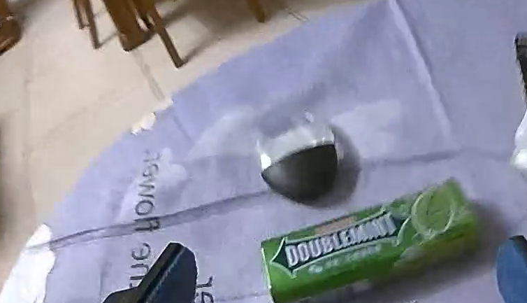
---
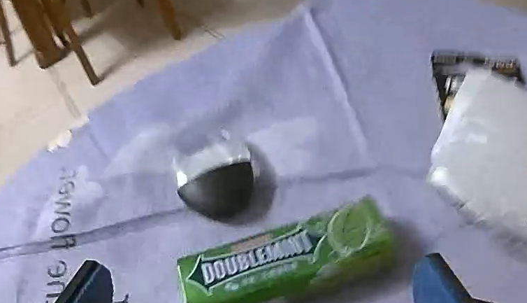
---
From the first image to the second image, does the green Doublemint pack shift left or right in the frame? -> left
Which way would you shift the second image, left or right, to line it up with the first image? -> right
